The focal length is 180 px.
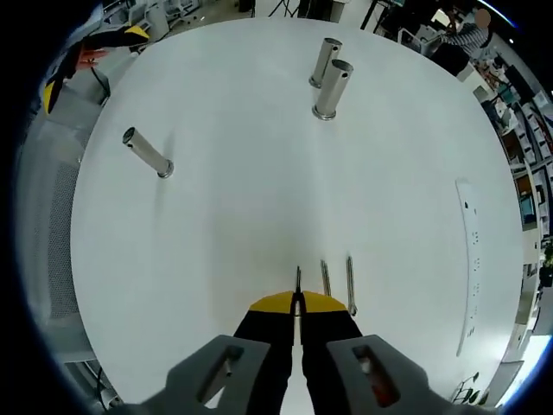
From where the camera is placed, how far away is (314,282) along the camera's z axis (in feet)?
0.45

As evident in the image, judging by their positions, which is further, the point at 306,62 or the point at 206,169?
the point at 306,62

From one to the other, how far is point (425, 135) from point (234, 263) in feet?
0.94

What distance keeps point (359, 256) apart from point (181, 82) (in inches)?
11.73

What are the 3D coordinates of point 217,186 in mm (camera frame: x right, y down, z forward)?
(-60, -22, 146)

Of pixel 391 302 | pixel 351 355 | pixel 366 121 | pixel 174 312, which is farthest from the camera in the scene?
pixel 366 121

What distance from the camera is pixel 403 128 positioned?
0.607 feet

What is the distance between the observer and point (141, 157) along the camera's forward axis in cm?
10.6

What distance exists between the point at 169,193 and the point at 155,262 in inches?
2.53

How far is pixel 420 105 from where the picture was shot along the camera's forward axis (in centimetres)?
20.7

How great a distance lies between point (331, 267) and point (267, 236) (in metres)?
0.06

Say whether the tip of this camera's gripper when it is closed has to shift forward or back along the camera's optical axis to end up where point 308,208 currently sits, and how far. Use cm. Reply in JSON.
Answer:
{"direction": "forward", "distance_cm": 2.4}

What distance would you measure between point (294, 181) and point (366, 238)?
0.263 feet

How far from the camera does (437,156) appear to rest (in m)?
0.18

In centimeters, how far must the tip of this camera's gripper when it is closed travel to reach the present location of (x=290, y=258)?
3.0

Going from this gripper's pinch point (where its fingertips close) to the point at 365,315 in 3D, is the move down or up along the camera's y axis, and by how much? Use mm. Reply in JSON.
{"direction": "down", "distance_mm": 31}

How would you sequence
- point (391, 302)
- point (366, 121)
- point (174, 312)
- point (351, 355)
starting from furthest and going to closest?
point (366, 121) > point (391, 302) > point (174, 312) > point (351, 355)

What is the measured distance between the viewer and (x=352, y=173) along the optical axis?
0.529 ft

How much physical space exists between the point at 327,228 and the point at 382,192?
0.07 metres

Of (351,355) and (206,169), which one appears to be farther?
(206,169)

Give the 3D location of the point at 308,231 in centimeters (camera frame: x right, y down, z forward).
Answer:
(1.6, 1.6, 14.6)

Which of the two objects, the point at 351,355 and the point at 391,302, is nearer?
the point at 351,355

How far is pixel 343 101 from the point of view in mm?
182

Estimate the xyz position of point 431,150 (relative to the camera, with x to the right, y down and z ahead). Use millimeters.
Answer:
(198, -84, 185)

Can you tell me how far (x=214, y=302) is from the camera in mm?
126

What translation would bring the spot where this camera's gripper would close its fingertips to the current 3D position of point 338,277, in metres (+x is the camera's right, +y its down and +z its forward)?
(0.037, -0.008, 0.015)

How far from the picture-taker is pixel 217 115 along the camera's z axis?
161mm
